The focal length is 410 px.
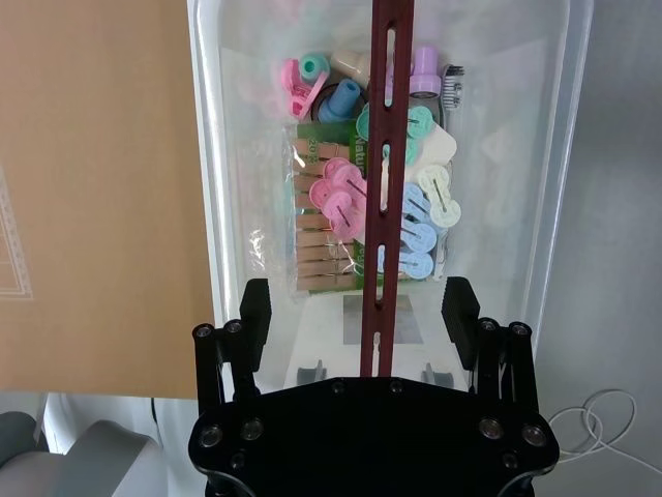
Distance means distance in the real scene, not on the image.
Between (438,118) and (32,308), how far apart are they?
0.494 m

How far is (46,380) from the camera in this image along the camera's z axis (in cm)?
51.1

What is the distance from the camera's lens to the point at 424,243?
31.4 centimetres

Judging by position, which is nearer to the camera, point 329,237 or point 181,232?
point 329,237

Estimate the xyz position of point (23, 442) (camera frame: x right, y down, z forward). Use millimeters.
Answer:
(-435, 276, 572)

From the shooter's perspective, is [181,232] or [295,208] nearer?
[295,208]

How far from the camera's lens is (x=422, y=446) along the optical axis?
104mm

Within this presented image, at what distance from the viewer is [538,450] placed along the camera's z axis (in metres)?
0.103

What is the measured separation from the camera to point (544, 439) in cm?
10.6

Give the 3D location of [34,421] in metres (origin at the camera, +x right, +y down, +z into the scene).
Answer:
(-0.435, 0.256, 0.595)

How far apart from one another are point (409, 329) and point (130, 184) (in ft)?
1.036

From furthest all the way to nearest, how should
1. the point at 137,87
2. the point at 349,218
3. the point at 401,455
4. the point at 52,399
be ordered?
the point at 52,399 → the point at 137,87 → the point at 349,218 → the point at 401,455

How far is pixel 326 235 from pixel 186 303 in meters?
0.220

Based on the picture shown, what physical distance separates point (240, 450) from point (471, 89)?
30.7 centimetres

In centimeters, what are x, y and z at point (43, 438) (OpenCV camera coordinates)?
(-42.9, 28.6, 60.6)

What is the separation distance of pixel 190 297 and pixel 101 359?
0.152 meters

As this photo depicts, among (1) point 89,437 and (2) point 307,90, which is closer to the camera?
(2) point 307,90

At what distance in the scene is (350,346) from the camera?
29.8 cm

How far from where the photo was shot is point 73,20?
37.3 centimetres

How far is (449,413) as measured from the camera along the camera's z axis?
0.370 ft

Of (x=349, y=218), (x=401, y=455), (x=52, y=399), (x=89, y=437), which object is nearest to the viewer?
(x=401, y=455)

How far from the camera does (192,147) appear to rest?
15.94 inches

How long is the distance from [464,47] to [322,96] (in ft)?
0.373
